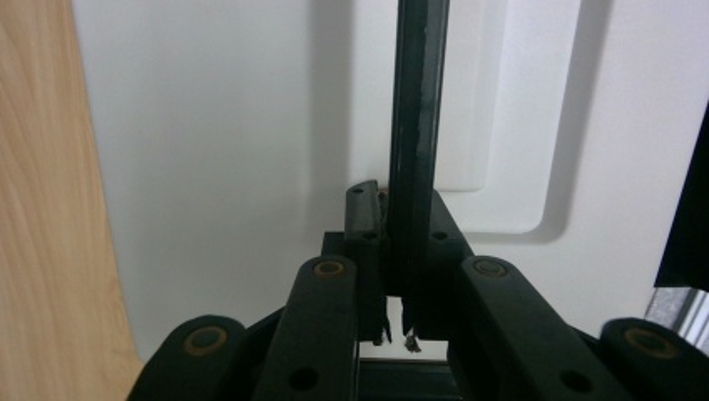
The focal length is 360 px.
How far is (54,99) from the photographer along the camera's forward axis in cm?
28.9

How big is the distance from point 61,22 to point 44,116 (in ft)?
0.247

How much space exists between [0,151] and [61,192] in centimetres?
5.4

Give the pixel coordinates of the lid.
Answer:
(226, 166)

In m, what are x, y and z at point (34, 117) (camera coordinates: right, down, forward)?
(-0.261, -0.068, 0.293)

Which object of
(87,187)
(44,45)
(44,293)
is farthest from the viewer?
(44,293)

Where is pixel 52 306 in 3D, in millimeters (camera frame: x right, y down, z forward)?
(-290, 102, 345)

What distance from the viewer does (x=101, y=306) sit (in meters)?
0.346

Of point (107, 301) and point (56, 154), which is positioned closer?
point (56, 154)

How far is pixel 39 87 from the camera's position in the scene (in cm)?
28.6

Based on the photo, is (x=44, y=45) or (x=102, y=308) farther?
(x=102, y=308)

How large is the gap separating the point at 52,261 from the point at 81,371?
125 millimetres

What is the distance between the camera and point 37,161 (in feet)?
0.997

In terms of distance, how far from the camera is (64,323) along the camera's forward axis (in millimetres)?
351

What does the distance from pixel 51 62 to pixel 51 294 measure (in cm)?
21.3

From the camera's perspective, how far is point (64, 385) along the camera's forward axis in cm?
37.3

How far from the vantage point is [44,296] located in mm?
342

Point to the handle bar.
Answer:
[417, 126]

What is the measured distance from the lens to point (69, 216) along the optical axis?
1.046ft
